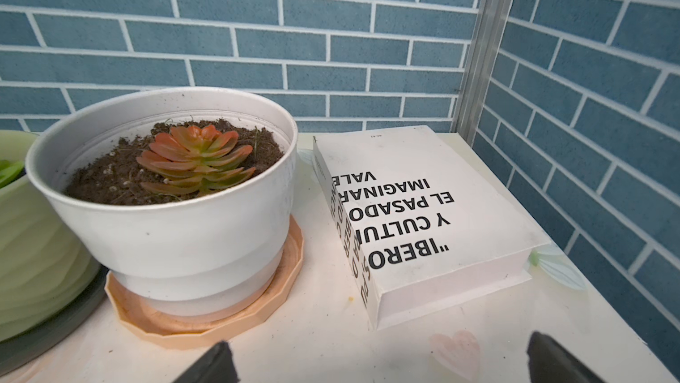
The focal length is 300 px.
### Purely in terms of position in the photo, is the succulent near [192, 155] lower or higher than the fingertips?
The succulent near [192, 155] is higher in the photo.

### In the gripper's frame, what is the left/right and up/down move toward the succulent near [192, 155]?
The horizontal and vertical correction to target the succulent near [192, 155] is 11.6 cm to the left and 1.5 cm up.

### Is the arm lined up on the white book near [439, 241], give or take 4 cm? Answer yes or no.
No.

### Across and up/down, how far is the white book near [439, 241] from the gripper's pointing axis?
The alignment correction needed for the white book near [439, 241] in the tool frame is 5.3 cm to the right and 6.9 cm down.

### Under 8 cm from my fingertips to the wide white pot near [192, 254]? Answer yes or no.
No.

